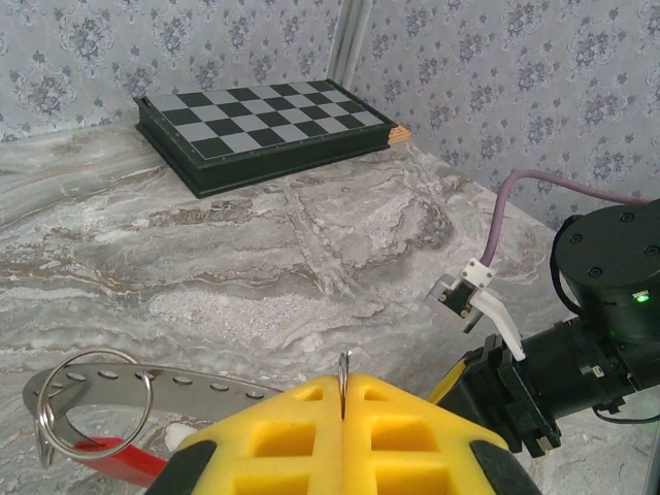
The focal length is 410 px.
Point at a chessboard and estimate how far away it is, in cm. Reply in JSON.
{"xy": [225, 139], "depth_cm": 51.4}
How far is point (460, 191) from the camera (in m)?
0.647
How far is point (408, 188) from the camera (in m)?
0.614
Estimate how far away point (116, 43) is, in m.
0.527
